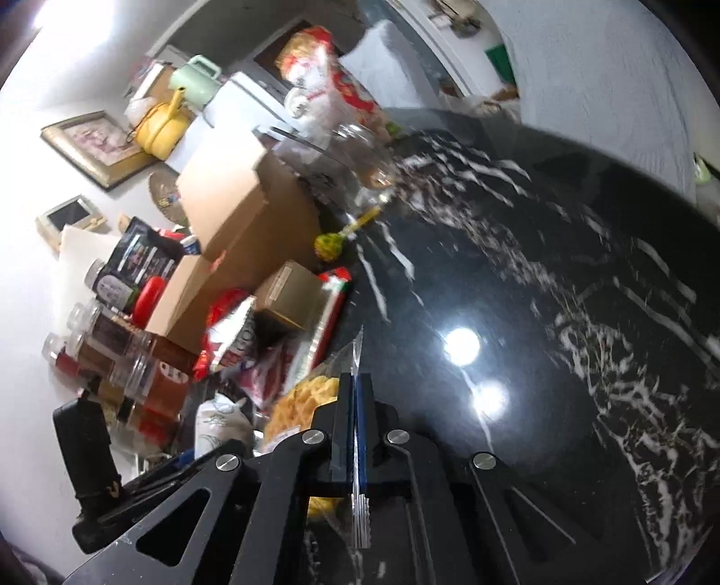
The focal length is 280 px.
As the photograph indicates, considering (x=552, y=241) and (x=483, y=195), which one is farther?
(x=483, y=195)

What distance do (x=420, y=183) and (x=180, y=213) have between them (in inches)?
30.29

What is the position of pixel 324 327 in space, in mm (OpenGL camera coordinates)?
(-23, -15, -211)

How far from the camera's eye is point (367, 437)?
0.08 meters

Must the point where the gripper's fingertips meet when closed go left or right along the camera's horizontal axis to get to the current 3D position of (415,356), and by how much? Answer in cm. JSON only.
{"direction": "right", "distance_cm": 3.3}

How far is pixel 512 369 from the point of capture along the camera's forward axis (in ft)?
0.36

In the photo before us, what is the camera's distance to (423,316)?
16.4 cm

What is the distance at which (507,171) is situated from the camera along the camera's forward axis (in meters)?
0.17

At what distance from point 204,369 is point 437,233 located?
25.0 cm

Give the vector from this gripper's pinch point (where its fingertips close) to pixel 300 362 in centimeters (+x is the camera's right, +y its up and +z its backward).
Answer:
(-4.2, -0.5, -7.6)

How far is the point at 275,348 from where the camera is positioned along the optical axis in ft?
0.78

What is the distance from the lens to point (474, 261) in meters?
0.16

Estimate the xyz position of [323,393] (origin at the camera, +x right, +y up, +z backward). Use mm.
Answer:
(-17, -47, -145)

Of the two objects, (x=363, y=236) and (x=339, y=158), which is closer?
(x=339, y=158)

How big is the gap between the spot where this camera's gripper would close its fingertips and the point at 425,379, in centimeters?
3.8

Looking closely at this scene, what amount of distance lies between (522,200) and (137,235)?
0.64 meters

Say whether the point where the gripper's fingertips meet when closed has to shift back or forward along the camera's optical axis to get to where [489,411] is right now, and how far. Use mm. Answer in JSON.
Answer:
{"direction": "back", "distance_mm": 22}

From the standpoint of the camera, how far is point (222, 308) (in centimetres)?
26.2

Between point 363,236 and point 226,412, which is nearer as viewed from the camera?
point 226,412

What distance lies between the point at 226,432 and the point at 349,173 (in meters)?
0.25

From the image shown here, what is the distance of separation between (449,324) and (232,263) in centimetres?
21.9

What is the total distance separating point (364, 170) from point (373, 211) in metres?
0.04

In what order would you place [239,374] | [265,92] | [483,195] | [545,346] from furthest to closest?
[265,92] > [239,374] > [483,195] > [545,346]

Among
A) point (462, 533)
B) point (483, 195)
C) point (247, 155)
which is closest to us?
point (462, 533)

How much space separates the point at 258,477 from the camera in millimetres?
67

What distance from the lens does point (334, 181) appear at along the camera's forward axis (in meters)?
0.25

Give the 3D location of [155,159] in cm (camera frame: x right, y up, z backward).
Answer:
(-92.6, 69.2, -90.8)
